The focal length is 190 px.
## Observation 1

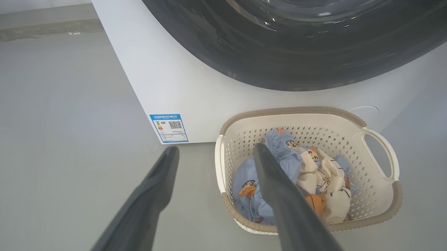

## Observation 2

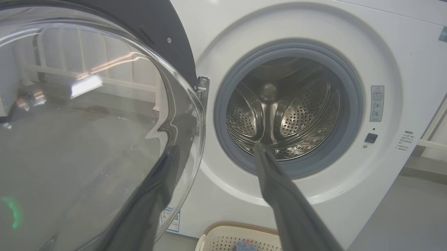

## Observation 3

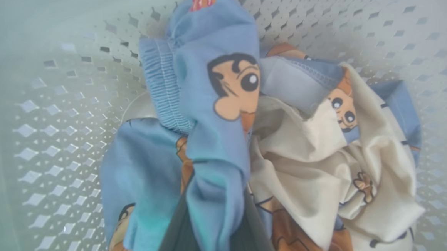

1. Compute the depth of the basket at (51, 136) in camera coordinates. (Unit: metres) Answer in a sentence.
That's 0.11 m.
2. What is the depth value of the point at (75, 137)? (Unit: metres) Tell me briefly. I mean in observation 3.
0.13 m.
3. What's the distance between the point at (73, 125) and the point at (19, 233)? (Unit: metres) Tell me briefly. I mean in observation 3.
roughly 0.06 m
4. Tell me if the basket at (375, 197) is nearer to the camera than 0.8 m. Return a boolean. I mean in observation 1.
True
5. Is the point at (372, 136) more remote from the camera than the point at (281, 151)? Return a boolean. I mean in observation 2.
False
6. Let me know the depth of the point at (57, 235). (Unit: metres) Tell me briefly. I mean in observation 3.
0.11 m or so.
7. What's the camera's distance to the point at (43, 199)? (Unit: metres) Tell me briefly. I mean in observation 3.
Maybe 0.11 m.
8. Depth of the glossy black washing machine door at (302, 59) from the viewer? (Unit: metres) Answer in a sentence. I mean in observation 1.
I'd estimate 0.26 m.
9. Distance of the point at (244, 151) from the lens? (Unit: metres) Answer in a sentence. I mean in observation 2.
The camera is 0.50 m from the point at (244, 151).
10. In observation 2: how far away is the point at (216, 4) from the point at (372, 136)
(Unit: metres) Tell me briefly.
About 0.43 m apart.
